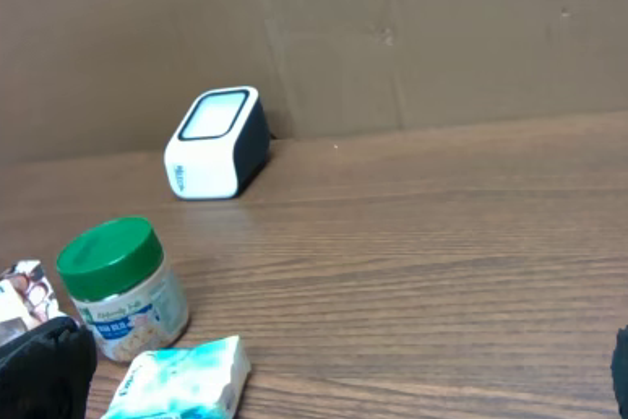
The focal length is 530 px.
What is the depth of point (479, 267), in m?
0.39
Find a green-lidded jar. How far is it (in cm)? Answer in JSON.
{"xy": [117, 275], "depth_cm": 34.4}
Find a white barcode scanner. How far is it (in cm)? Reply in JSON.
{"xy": [215, 156], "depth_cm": 56.1}
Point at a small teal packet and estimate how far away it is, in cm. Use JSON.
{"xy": [179, 392], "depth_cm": 30.1}
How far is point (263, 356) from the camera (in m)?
0.36
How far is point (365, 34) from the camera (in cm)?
61.7
